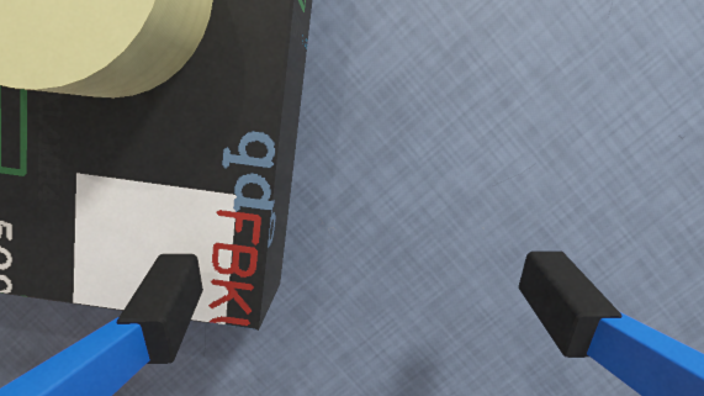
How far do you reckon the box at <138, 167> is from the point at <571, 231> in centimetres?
~14.1 cm
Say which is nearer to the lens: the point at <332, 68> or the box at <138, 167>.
The box at <138, 167> is in front.
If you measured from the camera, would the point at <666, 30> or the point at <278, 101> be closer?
That would be the point at <278, 101>.
